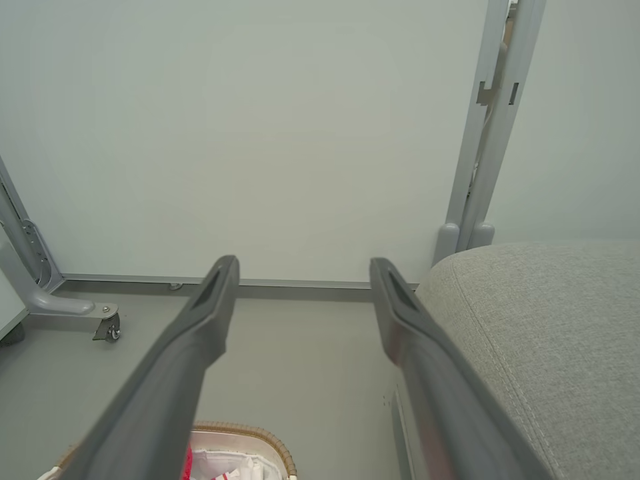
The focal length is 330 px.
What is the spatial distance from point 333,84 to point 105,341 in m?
0.768

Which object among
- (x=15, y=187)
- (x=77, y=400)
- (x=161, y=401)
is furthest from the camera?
(x=15, y=187)

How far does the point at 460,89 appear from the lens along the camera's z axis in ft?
1.939

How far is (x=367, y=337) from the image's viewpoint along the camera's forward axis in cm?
75.1

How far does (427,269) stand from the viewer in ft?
2.507

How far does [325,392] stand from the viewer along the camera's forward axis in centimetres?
62.6

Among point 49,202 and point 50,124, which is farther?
point 49,202

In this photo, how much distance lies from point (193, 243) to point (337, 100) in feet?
1.481

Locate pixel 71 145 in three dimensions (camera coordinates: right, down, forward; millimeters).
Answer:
(-531, -206, 659)

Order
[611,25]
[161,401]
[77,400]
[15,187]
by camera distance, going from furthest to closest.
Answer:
[15,187]
[77,400]
[611,25]
[161,401]

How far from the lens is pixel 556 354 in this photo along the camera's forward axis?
26.7cm

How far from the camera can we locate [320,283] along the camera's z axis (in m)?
0.801

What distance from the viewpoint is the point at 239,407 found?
0.592 m

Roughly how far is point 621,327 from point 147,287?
1.005 m

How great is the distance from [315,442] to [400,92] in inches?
24.81

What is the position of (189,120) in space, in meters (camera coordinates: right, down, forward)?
(-0.254, -0.233, 0.629)

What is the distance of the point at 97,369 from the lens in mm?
660

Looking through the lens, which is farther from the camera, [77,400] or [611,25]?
[77,400]

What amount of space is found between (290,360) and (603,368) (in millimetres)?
554

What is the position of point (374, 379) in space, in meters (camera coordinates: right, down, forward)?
(0.111, 0.285, 0.652)

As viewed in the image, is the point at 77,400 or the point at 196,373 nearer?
the point at 196,373

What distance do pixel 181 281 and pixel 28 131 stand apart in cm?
46.6

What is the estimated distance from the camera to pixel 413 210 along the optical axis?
69.9cm
